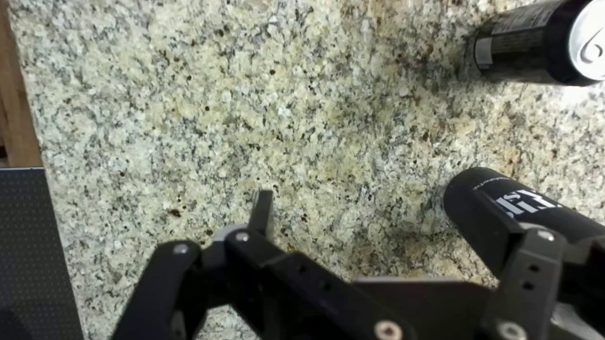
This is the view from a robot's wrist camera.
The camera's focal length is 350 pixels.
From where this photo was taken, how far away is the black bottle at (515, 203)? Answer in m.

Approximately 0.283 m

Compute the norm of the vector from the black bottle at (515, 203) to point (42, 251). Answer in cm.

Approximately 158.4 cm

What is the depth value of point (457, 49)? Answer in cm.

Approximately 34.1 cm

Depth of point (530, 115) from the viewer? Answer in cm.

Approximately 36.1 cm

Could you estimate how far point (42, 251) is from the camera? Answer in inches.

Approximately 51.8 in

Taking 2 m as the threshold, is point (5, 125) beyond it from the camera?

No

